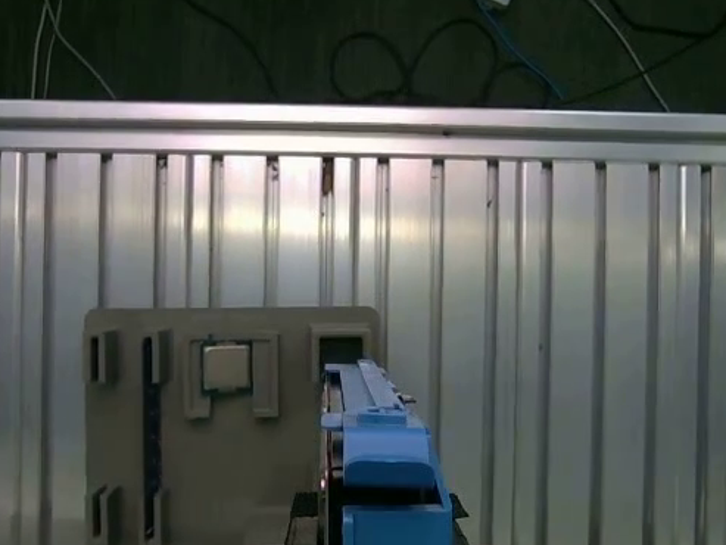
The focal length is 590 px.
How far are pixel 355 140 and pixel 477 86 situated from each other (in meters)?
0.962

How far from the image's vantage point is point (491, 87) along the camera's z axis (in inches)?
51.34

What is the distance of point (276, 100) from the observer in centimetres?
126.7

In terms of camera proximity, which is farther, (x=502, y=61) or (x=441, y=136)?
(x=502, y=61)

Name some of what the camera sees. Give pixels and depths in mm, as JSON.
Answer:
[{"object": "little square processor chip", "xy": [228, 368], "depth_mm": 398}]

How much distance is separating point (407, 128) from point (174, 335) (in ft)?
0.732

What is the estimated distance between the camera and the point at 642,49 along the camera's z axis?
133.9cm

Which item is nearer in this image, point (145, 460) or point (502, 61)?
point (145, 460)

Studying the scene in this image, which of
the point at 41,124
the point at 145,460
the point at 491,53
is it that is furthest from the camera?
the point at 491,53

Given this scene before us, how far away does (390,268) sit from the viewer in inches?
16.78

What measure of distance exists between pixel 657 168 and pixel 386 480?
0.411 m

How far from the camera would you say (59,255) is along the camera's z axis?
0.410 meters

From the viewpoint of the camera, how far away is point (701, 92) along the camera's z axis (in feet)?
4.422

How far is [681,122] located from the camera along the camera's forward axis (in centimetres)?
44.2

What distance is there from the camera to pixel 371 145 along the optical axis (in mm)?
429

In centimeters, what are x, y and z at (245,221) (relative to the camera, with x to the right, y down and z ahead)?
(-8.5, -3.7, 42.1)

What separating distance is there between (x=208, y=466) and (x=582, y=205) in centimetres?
32.9

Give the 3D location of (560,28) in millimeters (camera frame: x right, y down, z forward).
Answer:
(434, -537, 1323)
